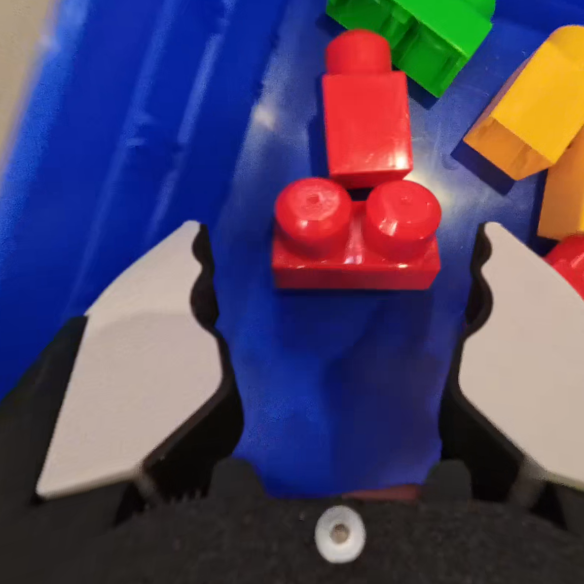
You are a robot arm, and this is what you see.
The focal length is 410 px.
[request] Which one's further back, the spot at (108, 262) or the spot at (473, 472)?
[reply] the spot at (108, 262)
[request] How far from the camera would you say the spot at (345, 281) is? No need to be exact.
[reply] Looks like 16 centimeters.
[request] Checking: how far is the spot at (222, 362) from my camera right now? No need to be exact.
[reply] Roughly 8 centimeters.
[request] Tell me the distance from the viewpoint to the spot at (550, 446). No need to be exact.
[reply] That's 6 centimeters.
[request] Please tell me the depth of the spot at (539, 333) as seen from the camera. No need to be exact.
[reply] I'd say 8 centimeters.
[request] More than 8 centimeters between the camera and the spot at (425, 256)?
[reply] yes
[request] How far apart are the spot at (425, 256) and the spot at (345, 281) in real space, point to point? No need to be exact.
[reply] They're about 3 centimeters apart.
